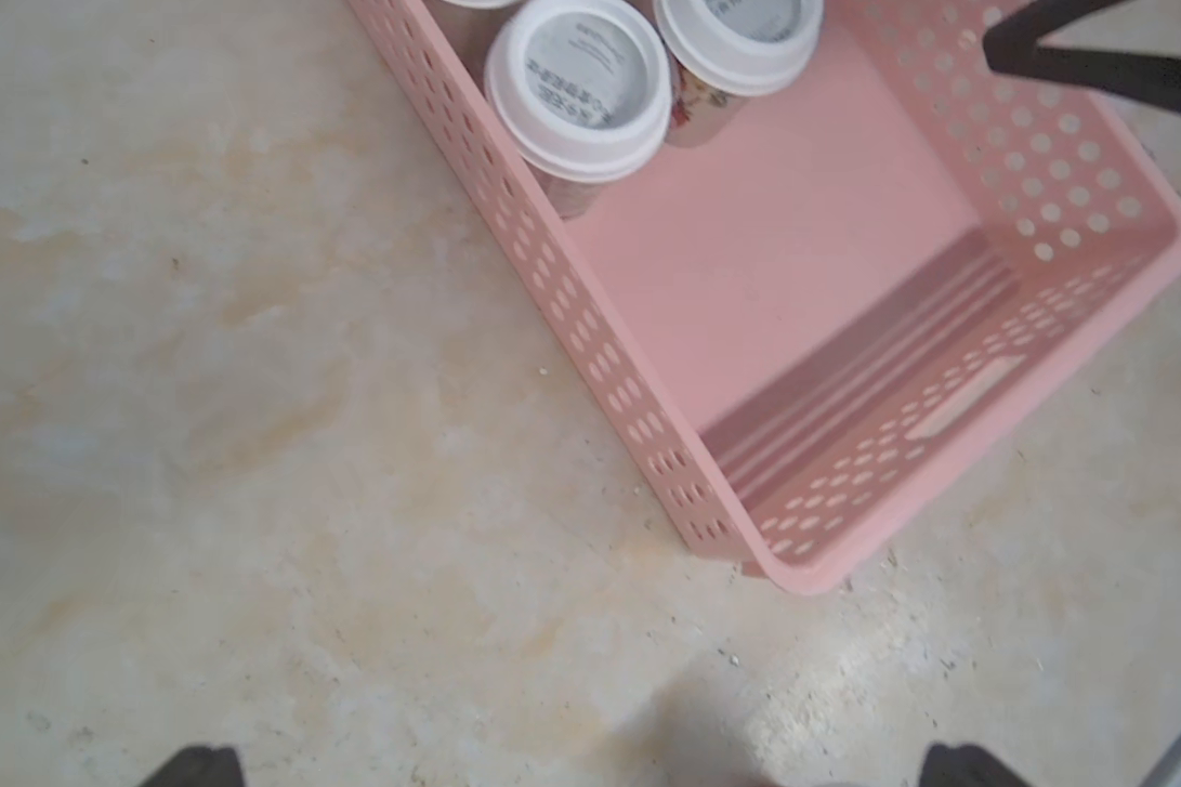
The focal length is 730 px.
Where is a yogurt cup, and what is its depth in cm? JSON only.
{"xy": [574, 69], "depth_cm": 28.1}
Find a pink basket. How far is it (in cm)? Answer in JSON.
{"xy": [841, 286], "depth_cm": 35.8}
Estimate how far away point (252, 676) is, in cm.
27.0
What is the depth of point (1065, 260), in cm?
35.5
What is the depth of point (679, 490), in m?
0.287
